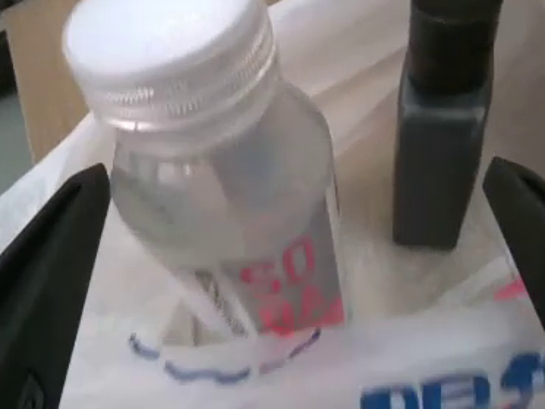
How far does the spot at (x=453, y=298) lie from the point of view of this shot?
around 24 cm

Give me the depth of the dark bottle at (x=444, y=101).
around 19 cm

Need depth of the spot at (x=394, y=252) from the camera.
around 26 cm

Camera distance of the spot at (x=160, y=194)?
around 10 cm

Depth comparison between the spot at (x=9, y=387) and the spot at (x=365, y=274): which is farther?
the spot at (x=365, y=274)

